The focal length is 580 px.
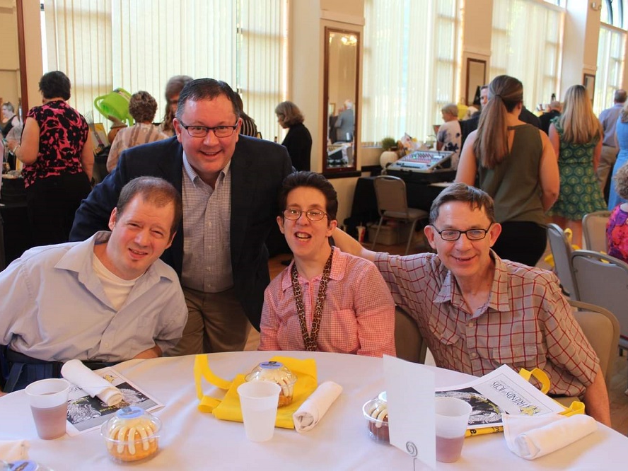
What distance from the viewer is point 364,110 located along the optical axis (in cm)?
794

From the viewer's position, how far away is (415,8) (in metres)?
8.50

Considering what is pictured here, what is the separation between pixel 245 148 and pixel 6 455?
137 centimetres

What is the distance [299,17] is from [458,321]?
18.5ft

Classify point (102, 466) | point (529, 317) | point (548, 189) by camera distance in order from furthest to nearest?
point (548, 189) → point (529, 317) → point (102, 466)

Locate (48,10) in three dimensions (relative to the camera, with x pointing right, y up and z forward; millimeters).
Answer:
(-2218, 1875, 4835)

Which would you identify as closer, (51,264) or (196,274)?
(51,264)

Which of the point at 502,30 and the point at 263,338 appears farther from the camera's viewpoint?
the point at 502,30

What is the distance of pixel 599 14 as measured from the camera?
40.8 ft

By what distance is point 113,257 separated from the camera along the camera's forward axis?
1667 mm

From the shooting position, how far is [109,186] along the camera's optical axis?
2.15 meters

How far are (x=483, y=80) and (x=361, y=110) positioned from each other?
352cm

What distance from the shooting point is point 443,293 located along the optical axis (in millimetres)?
1822

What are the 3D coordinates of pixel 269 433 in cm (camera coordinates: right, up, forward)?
(-9, -40, 119)

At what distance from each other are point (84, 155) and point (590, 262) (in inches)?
128

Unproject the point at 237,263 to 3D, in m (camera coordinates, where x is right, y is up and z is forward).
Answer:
(-0.29, -0.10, 2.18)

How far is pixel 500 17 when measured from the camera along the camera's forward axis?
1043 cm

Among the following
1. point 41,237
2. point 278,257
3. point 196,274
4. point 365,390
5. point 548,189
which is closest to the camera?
point 365,390

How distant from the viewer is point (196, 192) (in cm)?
213

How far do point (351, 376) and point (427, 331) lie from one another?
51 cm

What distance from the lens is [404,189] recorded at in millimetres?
6018

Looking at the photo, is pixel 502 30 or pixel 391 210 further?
pixel 502 30

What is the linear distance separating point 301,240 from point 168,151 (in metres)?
0.68
